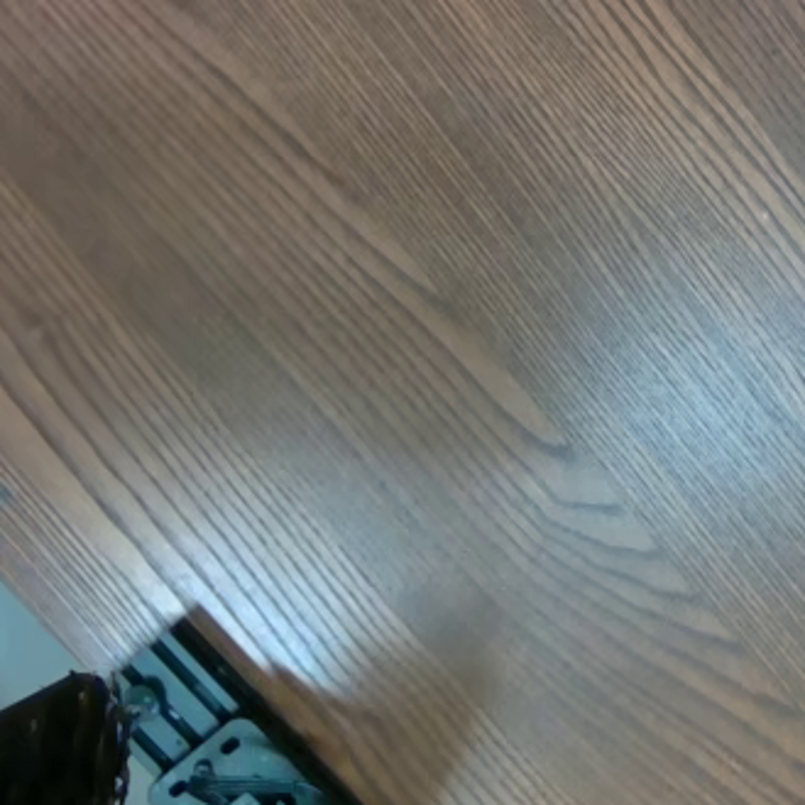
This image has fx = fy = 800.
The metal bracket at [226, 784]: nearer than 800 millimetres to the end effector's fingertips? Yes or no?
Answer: Yes
